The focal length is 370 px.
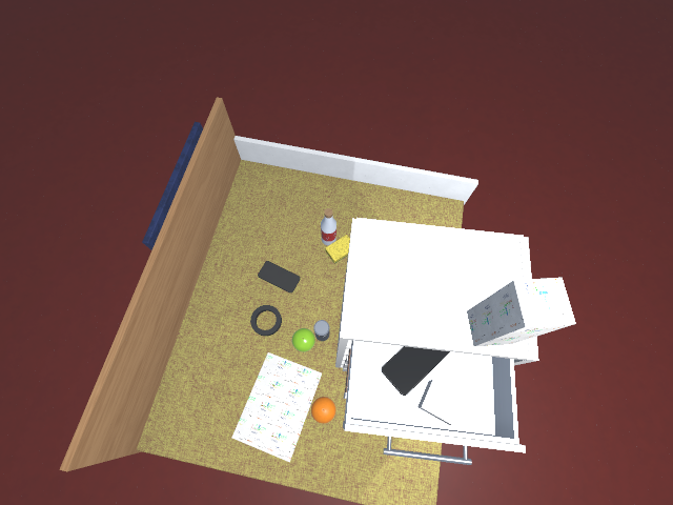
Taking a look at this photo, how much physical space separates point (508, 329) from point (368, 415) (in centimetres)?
36.5

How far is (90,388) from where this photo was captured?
2010mm

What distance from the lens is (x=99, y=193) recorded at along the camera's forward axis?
2453mm

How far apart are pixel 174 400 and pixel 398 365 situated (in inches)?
34.71

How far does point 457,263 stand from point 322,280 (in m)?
0.751

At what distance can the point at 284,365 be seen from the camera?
1.341 meters

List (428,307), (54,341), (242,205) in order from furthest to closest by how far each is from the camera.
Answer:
(54,341) → (242,205) → (428,307)

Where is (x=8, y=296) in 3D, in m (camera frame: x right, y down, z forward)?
(-1.916, 0.255, 2.189)

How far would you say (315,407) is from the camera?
122.6 cm

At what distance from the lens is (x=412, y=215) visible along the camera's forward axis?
61.98 inches

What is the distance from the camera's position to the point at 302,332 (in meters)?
1.313

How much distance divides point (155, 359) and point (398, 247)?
0.932m

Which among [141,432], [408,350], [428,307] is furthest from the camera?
[141,432]

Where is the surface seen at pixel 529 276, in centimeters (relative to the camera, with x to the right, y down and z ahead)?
(39.9, 4.9, 77.5)

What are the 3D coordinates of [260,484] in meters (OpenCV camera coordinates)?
(-0.379, 1.152, 1.859)

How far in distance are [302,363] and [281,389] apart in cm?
11.3

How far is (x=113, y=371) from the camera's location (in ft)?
3.349

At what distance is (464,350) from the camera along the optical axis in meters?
0.717

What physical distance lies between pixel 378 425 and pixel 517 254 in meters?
0.453

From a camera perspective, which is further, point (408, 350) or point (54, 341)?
point (54, 341)

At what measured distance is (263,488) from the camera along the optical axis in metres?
1.853

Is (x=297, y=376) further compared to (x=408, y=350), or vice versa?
(x=297, y=376)
